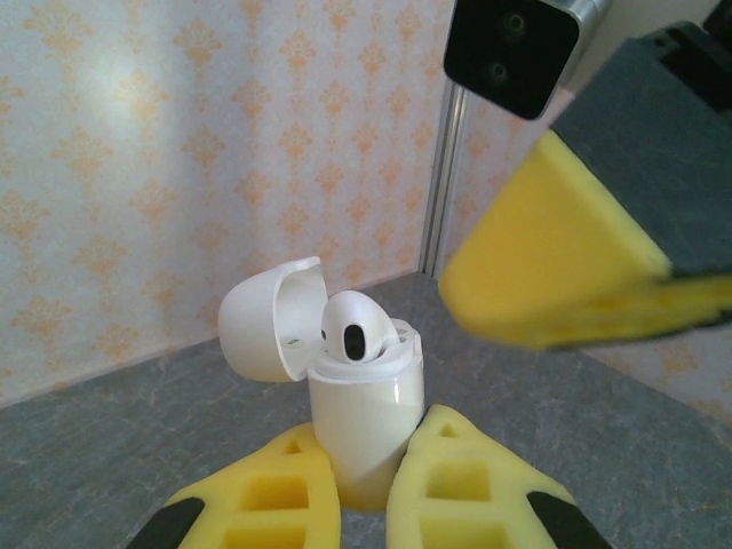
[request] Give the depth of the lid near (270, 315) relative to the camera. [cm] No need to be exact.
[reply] 7 centimeters
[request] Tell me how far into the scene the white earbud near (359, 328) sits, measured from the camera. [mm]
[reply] 76 millimeters
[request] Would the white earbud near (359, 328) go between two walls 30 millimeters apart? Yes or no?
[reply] yes
